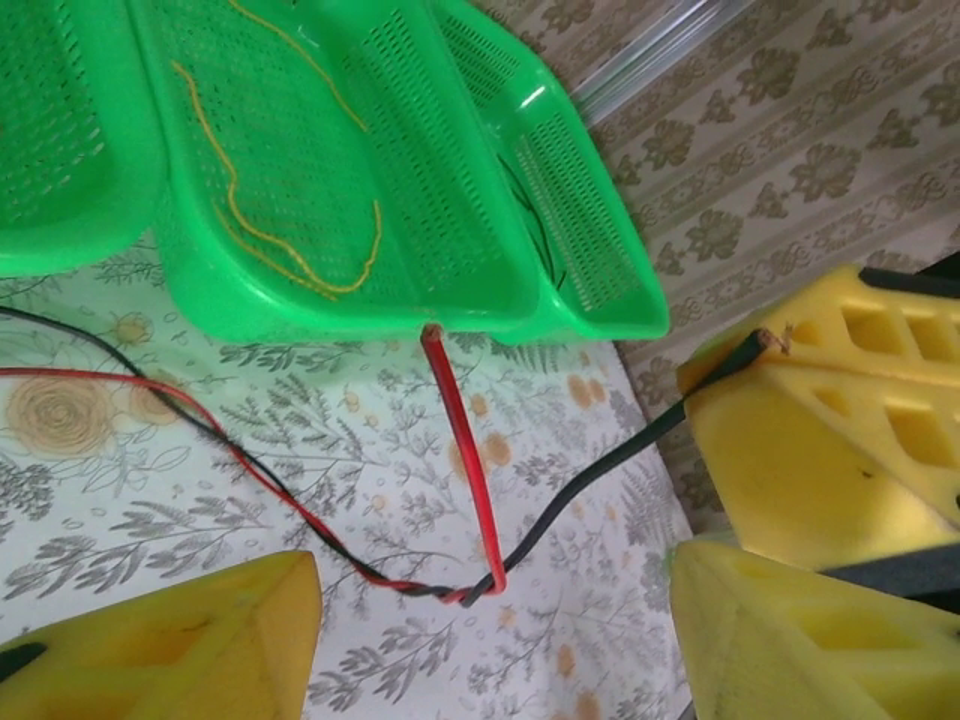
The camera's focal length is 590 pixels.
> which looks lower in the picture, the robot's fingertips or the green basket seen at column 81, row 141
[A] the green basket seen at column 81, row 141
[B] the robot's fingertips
[B]
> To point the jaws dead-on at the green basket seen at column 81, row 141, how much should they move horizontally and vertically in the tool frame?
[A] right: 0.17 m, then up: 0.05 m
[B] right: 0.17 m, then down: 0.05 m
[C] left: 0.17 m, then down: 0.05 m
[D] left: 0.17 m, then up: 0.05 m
[D]
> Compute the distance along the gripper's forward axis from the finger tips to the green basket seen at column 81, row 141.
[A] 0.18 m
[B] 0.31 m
[A]
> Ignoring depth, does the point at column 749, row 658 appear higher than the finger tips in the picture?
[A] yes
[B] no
[B]
